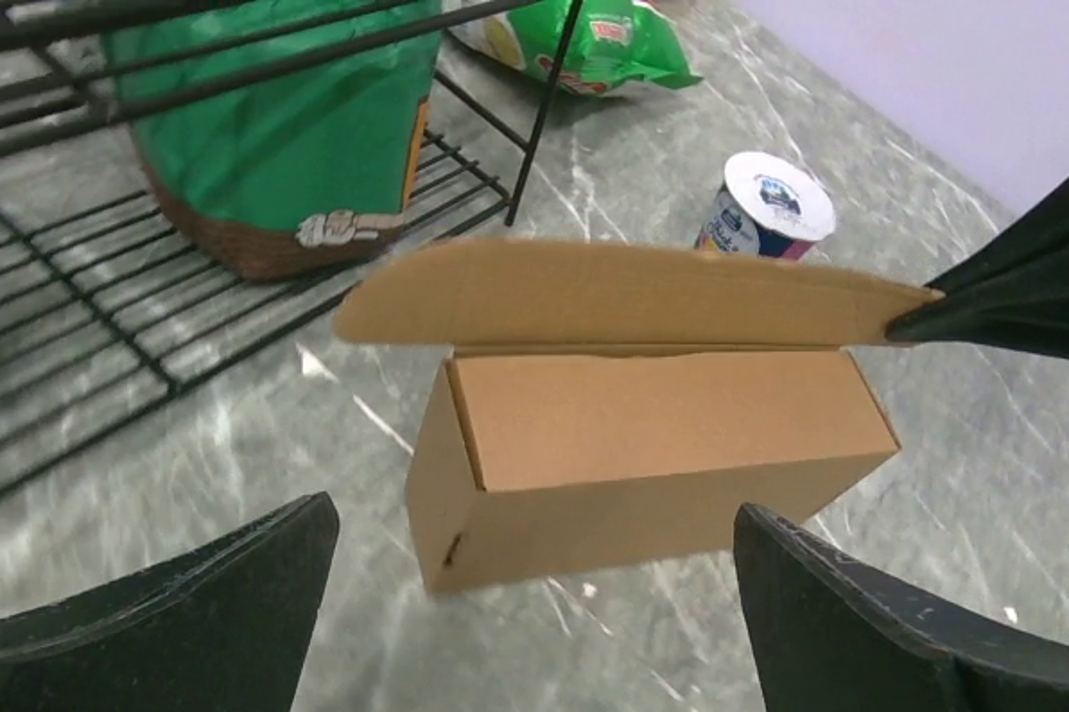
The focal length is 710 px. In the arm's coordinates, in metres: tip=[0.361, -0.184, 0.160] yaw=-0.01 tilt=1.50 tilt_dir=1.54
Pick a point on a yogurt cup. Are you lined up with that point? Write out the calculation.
Yogurt cup: at (770, 210)
Spot straight below the gripper: (433, 695)
Gap right in the image ≈ 0.146 m
Gap up in the image ≈ 0.258 m
Image right, in the arm's axes = (cos(yaw), sin(yaw)) = (cos(-0.01), sin(-0.01)) = (1.000, -0.010)
Image up, in the arm's axes = (-sin(yaw), cos(yaw)) = (0.010, 1.000)
Move = gap right × image right + gap up × image up = 0.146 × (1.000, -0.010) + 0.258 × (0.010, 1.000) = (0.149, 0.257) m
Target = tip + move = (0.361, -0.184) + (0.149, 0.257) = (0.510, 0.073) m
Distance to move = √(0.149² + 0.257²) = 0.297 m
Lined up (within 0.02 m)? 0.297 ≥ 0.02, so no
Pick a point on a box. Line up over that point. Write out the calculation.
Box: at (630, 393)
Spot straight below the gripper: (433, 695)
Gap right in the image ≈ 0.044 m
Gap up in the image ≈ 0.081 m
Image right, in the arm's axes = (cos(yaw), sin(yaw)) = (cos(-0.01), sin(-0.01)) = (1.000, -0.010)
Image up, in the arm's axes = (-sin(yaw), cos(yaw)) = (0.010, 1.000)
Move = gap right × image right + gap up × image up = 0.044 × (1.000, -0.010) + 0.081 × (0.010, 1.000) = (0.045, 0.081) m
Target = tip + move = (0.361, -0.184) + (0.045, 0.081) = (0.406, -0.103) m
Distance to move = √(0.045² + 0.081²) = 0.093 m
Already lined up (within 0.02 m)? 0.093 ≥ 0.02, so no
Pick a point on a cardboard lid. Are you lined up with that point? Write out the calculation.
Cardboard lid: at (463, 291)
Spot straight below the gripper: (433, 695)
Gap right in the image ≈ -0.020 m (as if seen from straight overhead; perspective puts the point's pixel right of the landing spot)
Gap up in the image ≈ 0.075 m
Image right, in the arm's axes = (cos(yaw), sin(yaw)) = (cos(-0.01), sin(-0.01)) = (1.000, -0.010)
Image up, in the arm's axes = (-sin(yaw), cos(yaw)) = (0.010, 1.000)
Move = gap right × image right + gap up × image up = -0.020 × (1.000, -0.010) + 0.075 × (0.010, 1.000) = (-0.019, 0.075) m
Target = tip + move = (0.361, -0.184) + (-0.019, 0.075) = (0.342, -0.109) m
Distance to move = √((-0.019)² + 0.075²) = 0.077 m
Lined up (within 0.02 m)? 0.077 ≥ 0.02, so no
